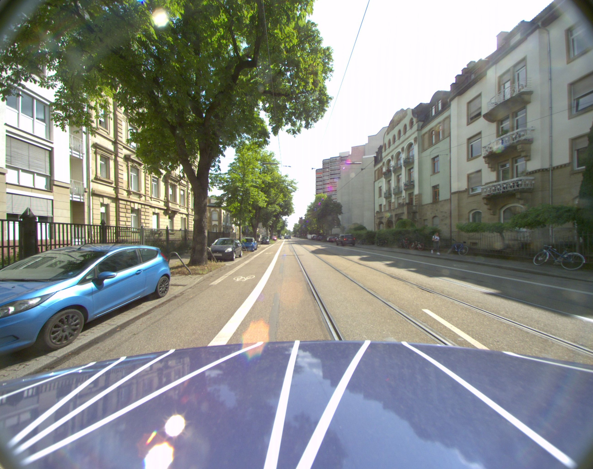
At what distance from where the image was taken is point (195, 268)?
30.7 feet

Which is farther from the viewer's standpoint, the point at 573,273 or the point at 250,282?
the point at 573,273

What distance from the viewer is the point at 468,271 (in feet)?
31.1

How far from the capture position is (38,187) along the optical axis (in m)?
12.0

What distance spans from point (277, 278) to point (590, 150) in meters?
13.7

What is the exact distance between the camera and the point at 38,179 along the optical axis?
12046 mm

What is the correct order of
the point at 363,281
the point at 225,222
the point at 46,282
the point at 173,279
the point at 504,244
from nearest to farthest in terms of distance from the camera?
1. the point at 46,282
2. the point at 363,281
3. the point at 173,279
4. the point at 504,244
5. the point at 225,222

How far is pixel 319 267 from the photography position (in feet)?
34.9

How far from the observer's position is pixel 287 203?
52.2 metres

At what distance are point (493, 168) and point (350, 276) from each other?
18388 mm

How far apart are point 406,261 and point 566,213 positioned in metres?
7.06

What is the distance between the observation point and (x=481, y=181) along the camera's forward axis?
1938 cm

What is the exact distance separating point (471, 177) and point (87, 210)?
3276 cm

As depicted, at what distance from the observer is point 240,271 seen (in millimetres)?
10020

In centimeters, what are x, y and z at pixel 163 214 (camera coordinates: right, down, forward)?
(-1538, -260, 2389)

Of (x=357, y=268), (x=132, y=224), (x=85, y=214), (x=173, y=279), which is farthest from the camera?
(x=132, y=224)

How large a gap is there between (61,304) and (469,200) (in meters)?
27.1

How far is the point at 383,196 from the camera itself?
38.4 meters

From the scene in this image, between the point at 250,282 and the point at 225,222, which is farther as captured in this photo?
the point at 225,222

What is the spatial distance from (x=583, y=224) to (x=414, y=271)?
6964 mm

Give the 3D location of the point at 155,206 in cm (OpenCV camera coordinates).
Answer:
(-1515, -318, 2215)

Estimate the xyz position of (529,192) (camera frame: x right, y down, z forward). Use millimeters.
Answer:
(16493, -3137, 14802)

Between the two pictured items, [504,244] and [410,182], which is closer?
[504,244]
